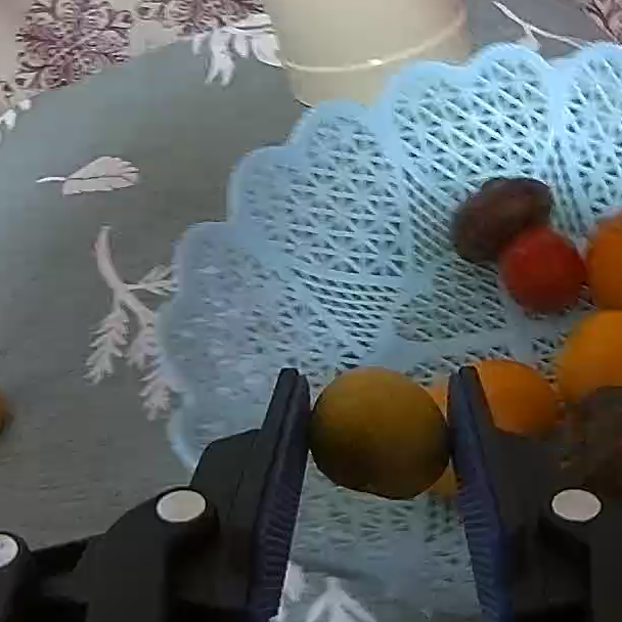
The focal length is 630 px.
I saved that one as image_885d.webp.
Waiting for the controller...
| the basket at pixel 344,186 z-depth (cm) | 25.9 |
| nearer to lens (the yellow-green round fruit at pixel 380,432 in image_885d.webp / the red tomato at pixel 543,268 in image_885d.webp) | yellow-green round fruit |
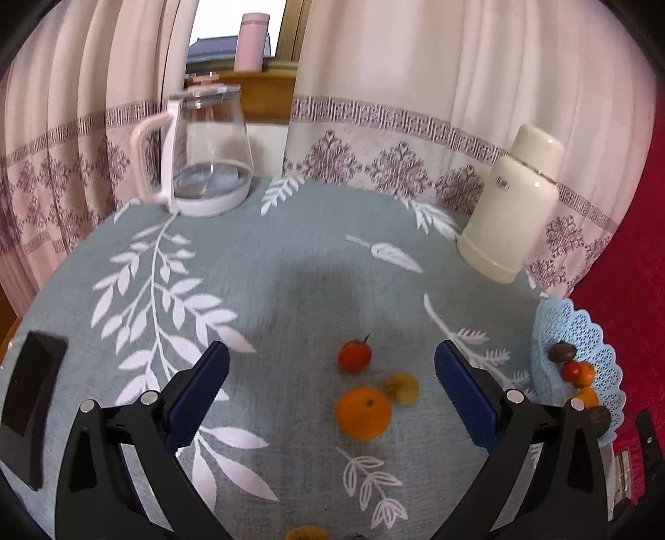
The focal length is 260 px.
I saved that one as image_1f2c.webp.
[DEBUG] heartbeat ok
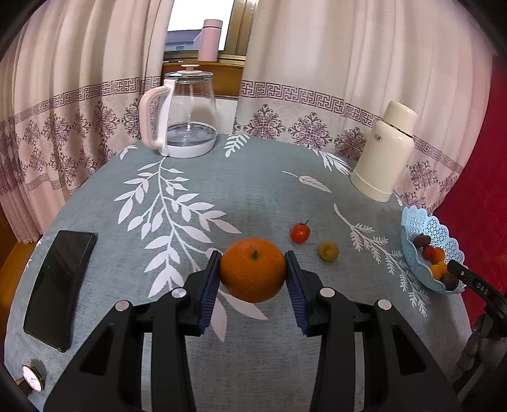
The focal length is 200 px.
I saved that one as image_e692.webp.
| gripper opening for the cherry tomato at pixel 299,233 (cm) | 3.0 |
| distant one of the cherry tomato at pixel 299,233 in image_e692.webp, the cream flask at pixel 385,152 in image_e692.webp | cream flask |
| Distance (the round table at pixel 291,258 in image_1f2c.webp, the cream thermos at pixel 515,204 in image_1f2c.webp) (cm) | 31.7 |
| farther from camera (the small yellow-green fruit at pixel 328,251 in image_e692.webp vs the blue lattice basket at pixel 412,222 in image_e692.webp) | blue lattice basket |
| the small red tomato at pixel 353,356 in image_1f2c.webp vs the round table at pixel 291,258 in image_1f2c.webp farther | round table |
